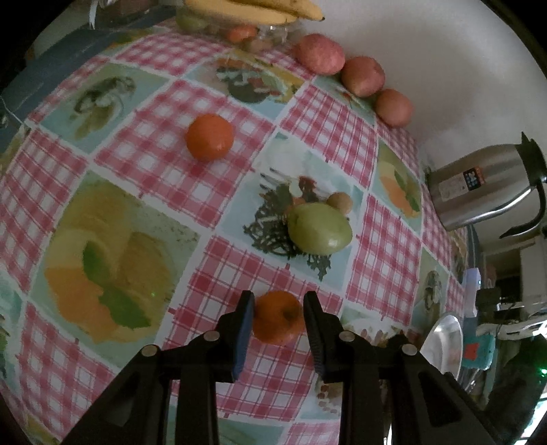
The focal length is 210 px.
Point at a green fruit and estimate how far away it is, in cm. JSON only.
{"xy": [319, 229], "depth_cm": 14.0}
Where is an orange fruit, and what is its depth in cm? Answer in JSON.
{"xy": [278, 317], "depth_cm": 11.0}
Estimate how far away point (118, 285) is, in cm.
10.7
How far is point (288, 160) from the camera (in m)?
0.18
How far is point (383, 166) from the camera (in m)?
0.24
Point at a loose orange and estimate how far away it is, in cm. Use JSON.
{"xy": [209, 137], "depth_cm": 12.7}
